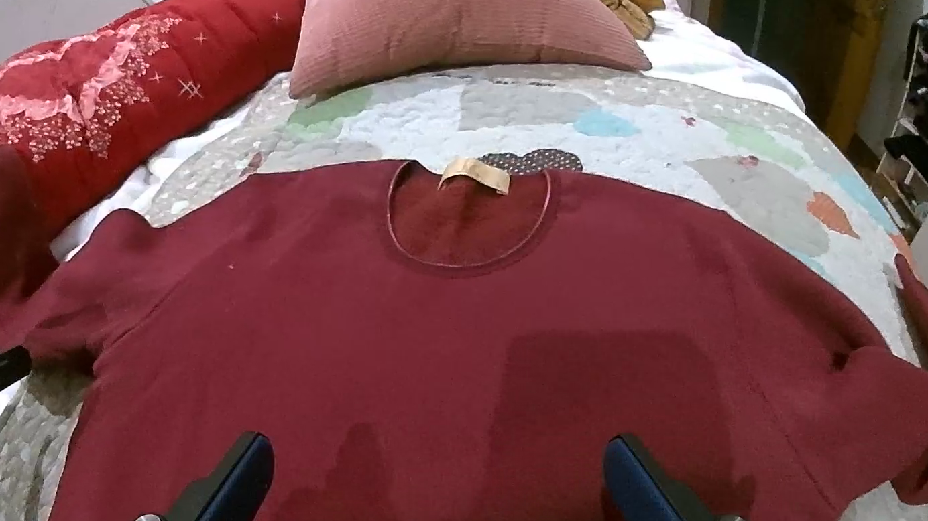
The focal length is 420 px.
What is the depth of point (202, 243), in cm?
24.1
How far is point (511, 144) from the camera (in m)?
0.284
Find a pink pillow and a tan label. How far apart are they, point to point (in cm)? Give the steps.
Pink pillow: pixel (397, 5), depth ≈ 31.3 cm
Tan label: pixel (490, 177), depth ≈ 24.0 cm
Offset in the image plane ≈ 22.9 cm
Depth offset = 31.3 - 24.0 = 7.3 cm
Straight-line distance = √(offset in the image plane² + depth offset²) = √(22.9² + 7.3²) = 24.0 cm
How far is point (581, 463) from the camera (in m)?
0.134
